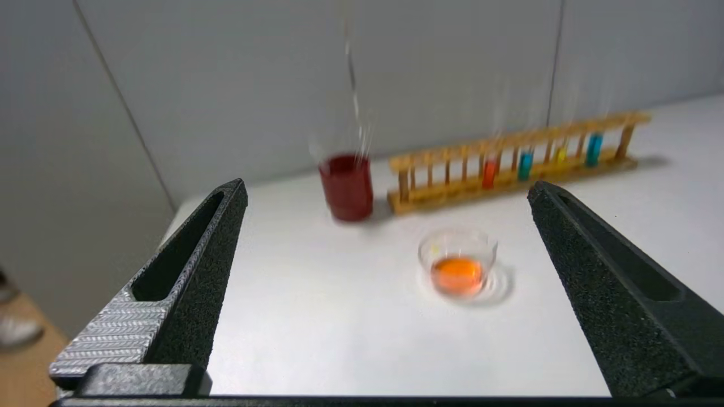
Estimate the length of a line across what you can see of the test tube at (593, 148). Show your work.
True size ≈ 5.7 cm
Opposite edges: (590, 167), (597, 132)
Size in pixels = √((597 − 590)² + (167 − 132)²) = 36 px
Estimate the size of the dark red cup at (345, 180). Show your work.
True size ≈ 10.9 cm
Opposite edges: (342, 154), (350, 221)
Size in pixels = √((350 − 342)² + (221 − 154)²) = 67 px
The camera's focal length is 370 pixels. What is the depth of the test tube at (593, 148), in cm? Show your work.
Distance from the camera = focal length × true size ÷ size in pixels = 370 × 5.7 ÷ 36 = 58.6 cm
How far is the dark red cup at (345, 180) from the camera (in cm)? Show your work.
Distance from the camera = focal length × true size ÷ size in pixels = 370 × 10.9 ÷ 67 = 60.2 cm
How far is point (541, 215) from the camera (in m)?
0.119
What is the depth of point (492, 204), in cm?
54.8
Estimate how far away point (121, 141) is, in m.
0.679
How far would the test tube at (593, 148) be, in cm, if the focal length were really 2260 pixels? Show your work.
Distance from the camera = focal length × true size ÷ size in pixels = 2260 × 5.7 ÷ 36 = 357.8 cm
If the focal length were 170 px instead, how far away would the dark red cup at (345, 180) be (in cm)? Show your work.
Distance from the camera = focal length × true size ÷ size in pixels = 170 × 10.9 ÷ 67 = 27.7 cm
